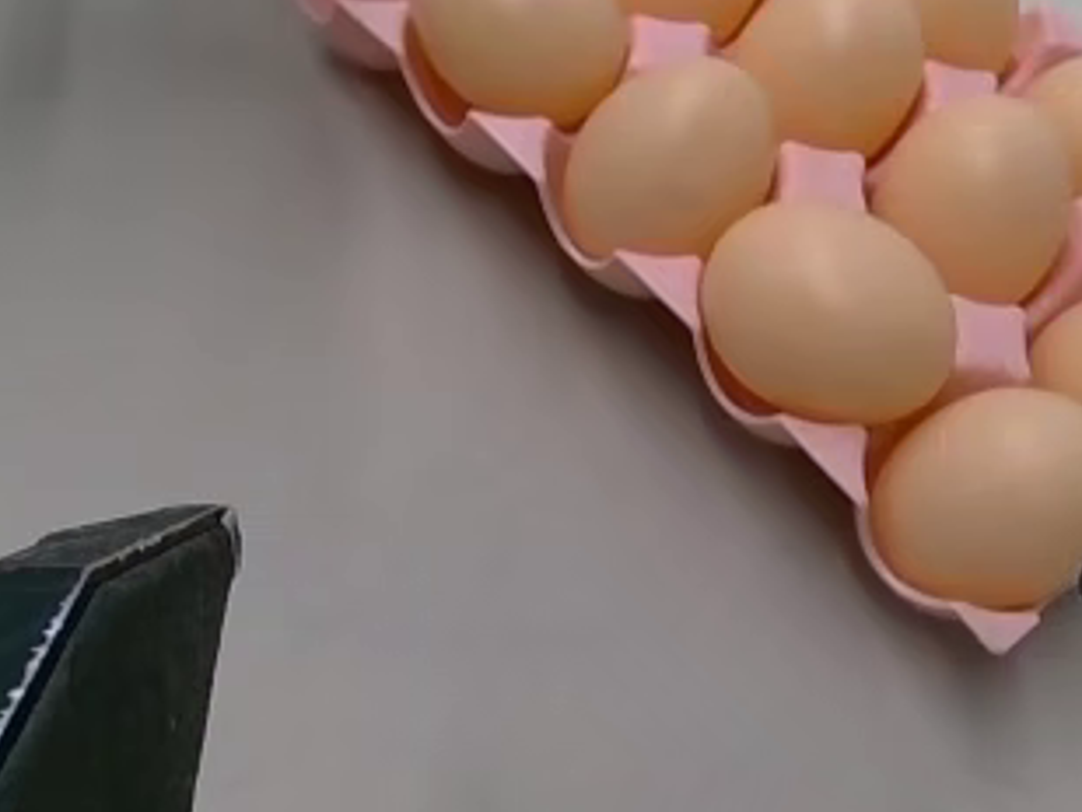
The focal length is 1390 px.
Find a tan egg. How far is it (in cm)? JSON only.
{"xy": [831, 323], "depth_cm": 25.0}
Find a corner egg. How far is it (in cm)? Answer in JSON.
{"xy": [674, 155], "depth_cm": 26.8}
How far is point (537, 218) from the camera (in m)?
0.32
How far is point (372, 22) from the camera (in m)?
0.29
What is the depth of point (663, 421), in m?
0.29
